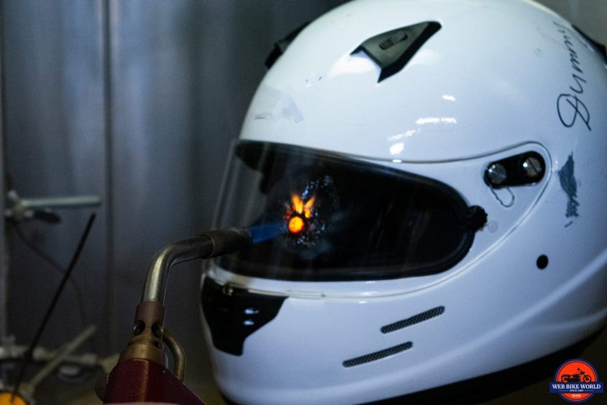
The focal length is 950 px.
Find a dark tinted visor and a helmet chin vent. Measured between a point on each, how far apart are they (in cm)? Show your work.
Dark tinted visor: at (339, 218), depth ≈ 61.7 cm
Helmet chin vent: at (378, 354), depth ≈ 61.1 cm
Offset in the image plane ≈ 9.1 cm
Depth offset = 61.7 − 61.1 = 0.6 cm
Distance = √(offset in the image plane² + depth offset²) = √(9.1² + 0.6²) = 9.1 cm
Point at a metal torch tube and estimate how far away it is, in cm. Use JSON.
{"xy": [191, 253], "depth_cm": 54.1}
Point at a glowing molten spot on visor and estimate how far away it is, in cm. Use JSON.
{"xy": [299, 213], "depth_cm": 62.4}
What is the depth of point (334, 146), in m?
0.609
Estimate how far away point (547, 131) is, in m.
0.613
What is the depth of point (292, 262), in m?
0.625
